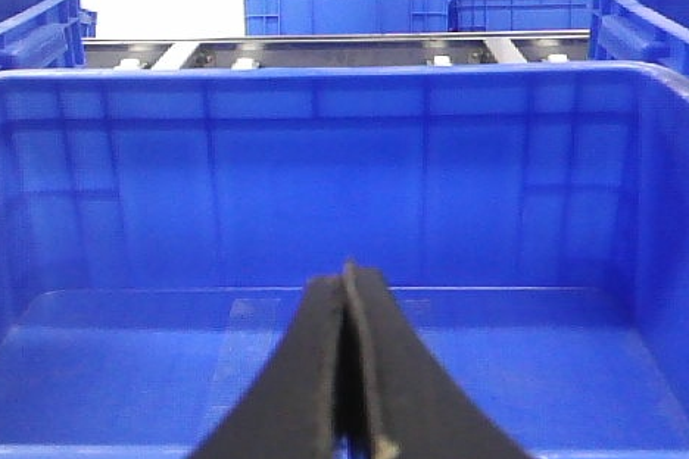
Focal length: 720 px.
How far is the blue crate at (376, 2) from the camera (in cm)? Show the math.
True span: about 42.6 cm
Edges: (245, 6), (448, 3)
Span in pixels = sqrt((448 - 245)^2 + (6 - 3)^2) = 203 px
Depth = focal length * true span / span in pixels = 720 * 42.6 / 203 = 151.1 cm
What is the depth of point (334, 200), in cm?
48.1
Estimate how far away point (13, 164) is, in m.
0.471
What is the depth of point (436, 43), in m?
1.142
